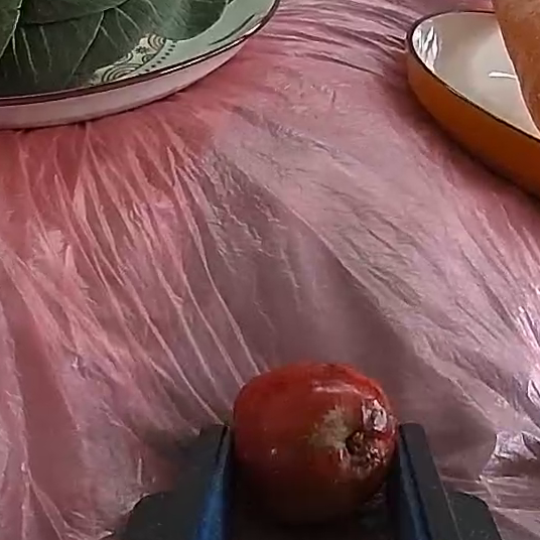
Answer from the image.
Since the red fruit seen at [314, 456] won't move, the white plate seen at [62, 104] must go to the right in the image to meet it.
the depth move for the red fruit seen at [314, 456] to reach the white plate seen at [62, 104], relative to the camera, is farther
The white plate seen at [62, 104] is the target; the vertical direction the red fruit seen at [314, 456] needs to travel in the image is up.
